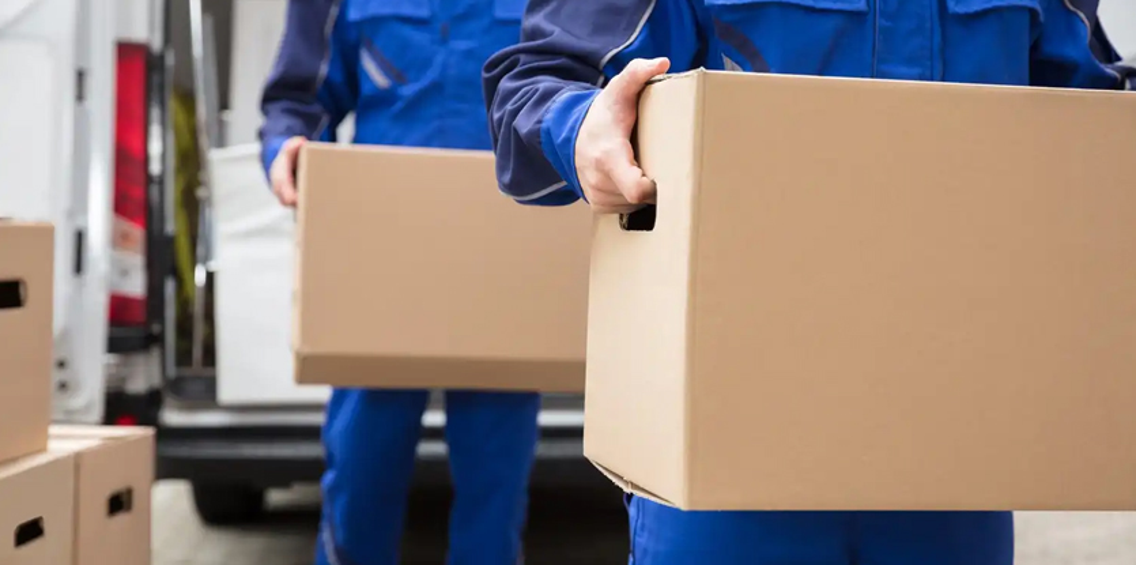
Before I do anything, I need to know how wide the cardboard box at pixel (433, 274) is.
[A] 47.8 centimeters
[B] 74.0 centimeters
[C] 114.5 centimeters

[A]

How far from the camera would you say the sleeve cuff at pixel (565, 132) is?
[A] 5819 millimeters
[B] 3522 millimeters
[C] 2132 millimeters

[C]

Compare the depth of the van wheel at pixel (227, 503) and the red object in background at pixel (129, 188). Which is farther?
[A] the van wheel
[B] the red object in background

[A]

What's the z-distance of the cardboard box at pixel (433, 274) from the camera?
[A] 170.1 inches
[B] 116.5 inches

[B]

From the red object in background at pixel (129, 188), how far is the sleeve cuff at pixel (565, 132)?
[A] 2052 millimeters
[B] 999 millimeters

[A]

